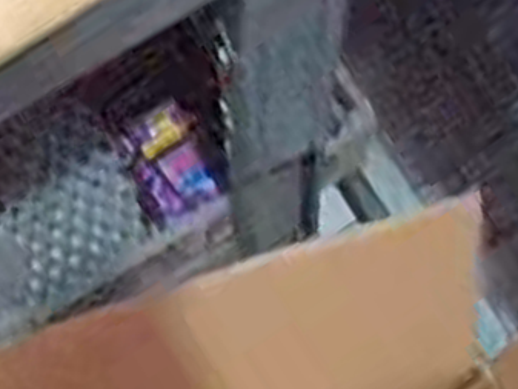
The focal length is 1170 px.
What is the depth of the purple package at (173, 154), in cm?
112.8
